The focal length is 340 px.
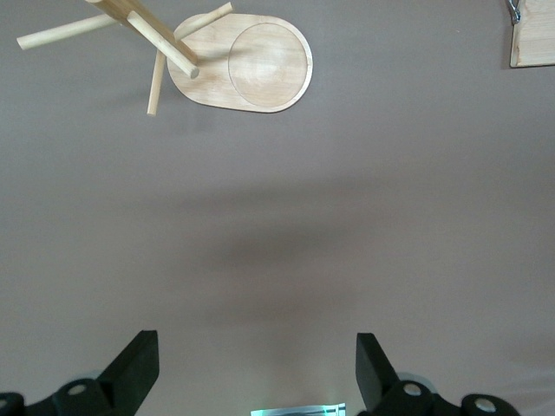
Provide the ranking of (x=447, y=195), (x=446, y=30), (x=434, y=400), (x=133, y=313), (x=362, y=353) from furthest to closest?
(x=133, y=313), (x=447, y=195), (x=446, y=30), (x=362, y=353), (x=434, y=400)

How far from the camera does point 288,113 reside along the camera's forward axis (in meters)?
0.528

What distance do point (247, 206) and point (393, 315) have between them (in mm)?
342

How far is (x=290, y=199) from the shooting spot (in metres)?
0.565

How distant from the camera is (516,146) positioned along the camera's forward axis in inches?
21.76

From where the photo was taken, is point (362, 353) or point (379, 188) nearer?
point (362, 353)

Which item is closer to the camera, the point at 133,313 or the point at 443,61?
the point at 443,61

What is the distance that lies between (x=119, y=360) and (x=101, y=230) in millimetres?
510

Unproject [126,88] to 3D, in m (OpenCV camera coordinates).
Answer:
(-0.236, -0.188, 0.511)

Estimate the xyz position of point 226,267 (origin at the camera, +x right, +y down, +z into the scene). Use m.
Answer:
(-0.094, 0.098, 0.594)

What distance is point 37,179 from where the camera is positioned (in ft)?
1.779

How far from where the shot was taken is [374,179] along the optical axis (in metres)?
0.560

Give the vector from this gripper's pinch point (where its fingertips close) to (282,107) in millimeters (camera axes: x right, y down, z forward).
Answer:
(13, -223, 354)

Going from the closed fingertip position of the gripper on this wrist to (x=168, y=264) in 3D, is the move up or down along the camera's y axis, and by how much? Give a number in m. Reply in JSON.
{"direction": "down", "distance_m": 0.031}

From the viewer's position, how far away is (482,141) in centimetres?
54.9

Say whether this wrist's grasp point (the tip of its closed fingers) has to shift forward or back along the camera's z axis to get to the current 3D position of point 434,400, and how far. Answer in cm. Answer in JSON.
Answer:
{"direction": "back", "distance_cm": 6.5}

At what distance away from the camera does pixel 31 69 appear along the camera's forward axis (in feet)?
1.636

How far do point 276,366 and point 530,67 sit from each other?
2.208 feet

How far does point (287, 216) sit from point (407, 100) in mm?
267

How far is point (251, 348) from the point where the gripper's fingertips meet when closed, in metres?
0.518

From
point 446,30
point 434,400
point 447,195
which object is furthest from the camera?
point 447,195

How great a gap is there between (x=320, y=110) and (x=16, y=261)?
57.7 centimetres

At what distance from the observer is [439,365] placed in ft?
2.177

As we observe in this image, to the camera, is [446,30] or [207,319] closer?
[446,30]

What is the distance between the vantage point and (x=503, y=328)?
646 mm

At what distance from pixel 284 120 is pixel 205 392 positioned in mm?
544

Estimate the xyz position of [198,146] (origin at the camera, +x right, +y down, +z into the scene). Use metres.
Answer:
(-0.131, -0.104, 0.537)
